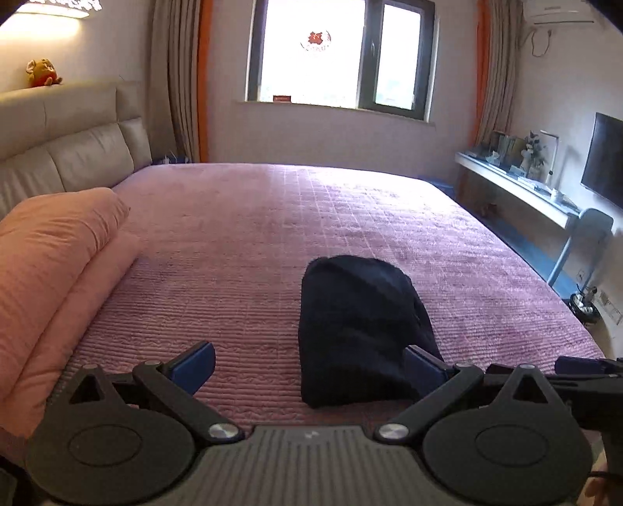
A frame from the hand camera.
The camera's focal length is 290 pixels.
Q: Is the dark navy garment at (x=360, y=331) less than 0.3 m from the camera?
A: No.
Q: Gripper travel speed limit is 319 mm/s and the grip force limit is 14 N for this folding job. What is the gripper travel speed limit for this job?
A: The gripper travel speed limit is 319 mm/s.
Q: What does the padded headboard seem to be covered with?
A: It seems to be covered with leather or a leather-like material.
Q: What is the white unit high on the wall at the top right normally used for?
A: Cooling or heating the room
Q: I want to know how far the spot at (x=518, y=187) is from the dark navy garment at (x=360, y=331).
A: Approximately 1.57 m.
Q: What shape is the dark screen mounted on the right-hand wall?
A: The screen looks rectangular.
